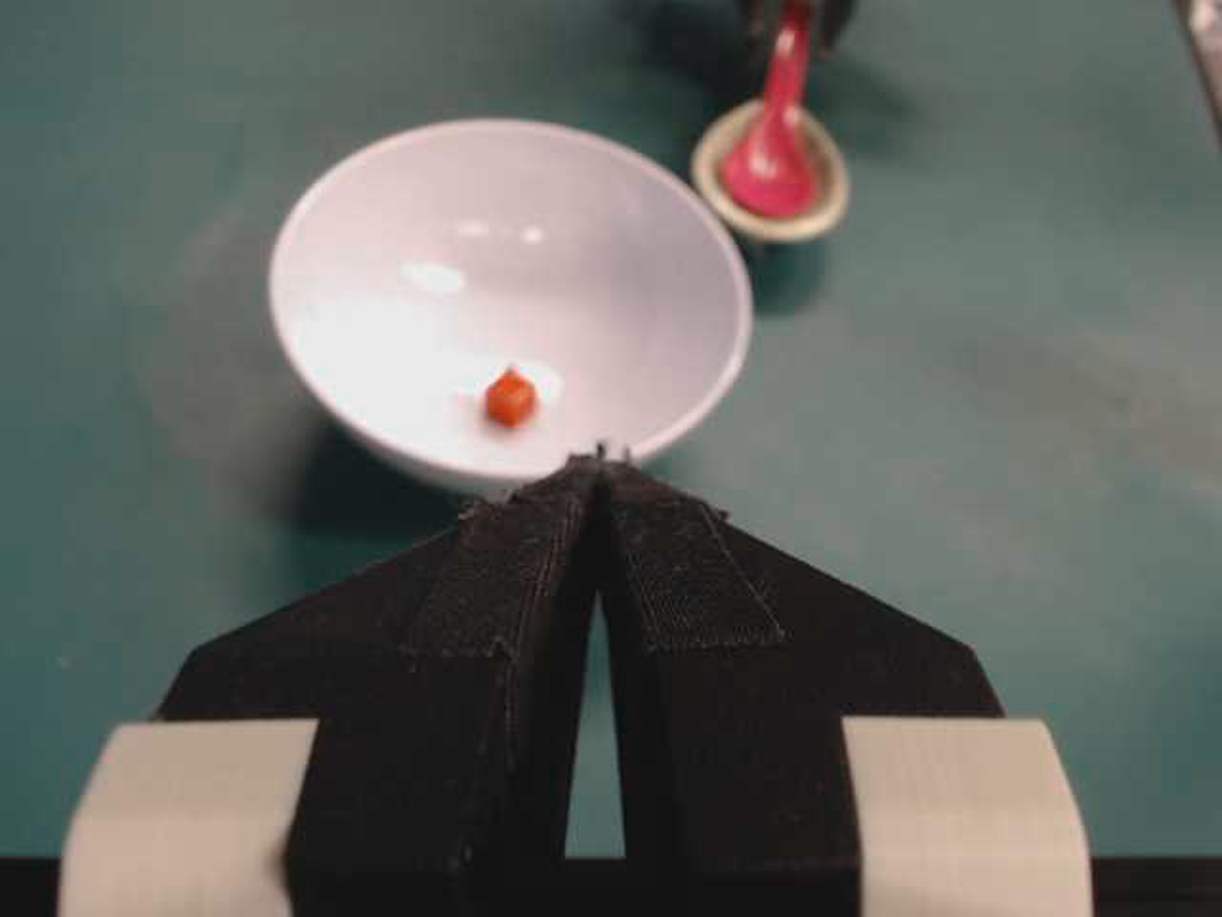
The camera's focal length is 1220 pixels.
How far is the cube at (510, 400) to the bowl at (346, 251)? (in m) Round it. 0.06
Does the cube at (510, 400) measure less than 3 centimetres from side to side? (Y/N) Y.
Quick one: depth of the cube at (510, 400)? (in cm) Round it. 30
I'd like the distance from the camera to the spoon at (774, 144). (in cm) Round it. 36
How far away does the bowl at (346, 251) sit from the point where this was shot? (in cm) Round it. 30
